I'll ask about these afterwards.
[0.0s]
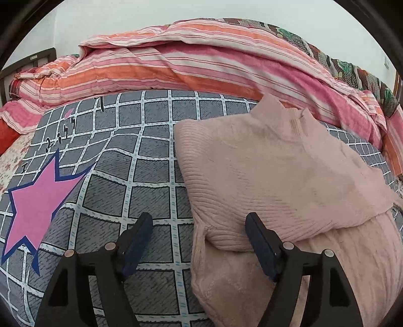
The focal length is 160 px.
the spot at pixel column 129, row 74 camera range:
262 mm
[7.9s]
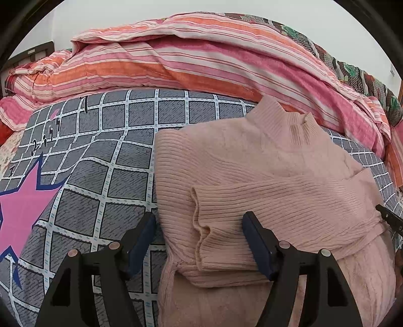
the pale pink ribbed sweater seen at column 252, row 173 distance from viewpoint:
148 mm
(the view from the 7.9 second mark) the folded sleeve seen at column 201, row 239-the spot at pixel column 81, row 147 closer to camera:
the folded sleeve seen at column 201, row 239
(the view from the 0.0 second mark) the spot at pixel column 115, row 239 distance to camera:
98 mm
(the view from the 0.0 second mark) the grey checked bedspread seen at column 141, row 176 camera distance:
147 mm
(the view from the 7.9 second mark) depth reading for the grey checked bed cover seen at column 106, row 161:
140 mm
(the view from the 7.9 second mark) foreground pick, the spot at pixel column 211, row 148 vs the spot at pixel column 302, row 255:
the spot at pixel column 302, row 255
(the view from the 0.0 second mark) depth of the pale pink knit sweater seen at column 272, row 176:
152 mm
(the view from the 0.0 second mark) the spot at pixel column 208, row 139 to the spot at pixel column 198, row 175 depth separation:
43 mm
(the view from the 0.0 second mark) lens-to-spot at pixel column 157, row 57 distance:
247 mm
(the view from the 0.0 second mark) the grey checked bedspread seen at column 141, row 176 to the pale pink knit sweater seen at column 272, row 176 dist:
135 mm
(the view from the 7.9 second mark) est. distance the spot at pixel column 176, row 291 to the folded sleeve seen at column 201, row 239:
39 mm
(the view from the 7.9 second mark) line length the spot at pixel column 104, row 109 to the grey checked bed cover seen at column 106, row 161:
98 mm
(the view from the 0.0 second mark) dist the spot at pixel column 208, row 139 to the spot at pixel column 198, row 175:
60 mm
